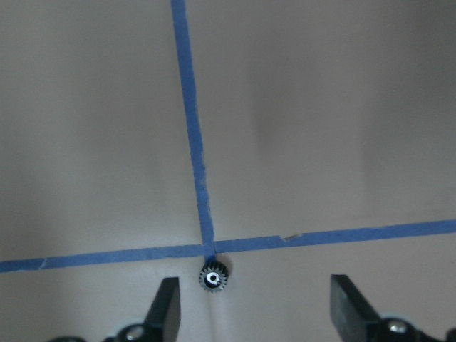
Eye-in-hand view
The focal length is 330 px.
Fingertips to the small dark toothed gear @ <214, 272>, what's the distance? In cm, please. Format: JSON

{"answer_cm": 9.8}

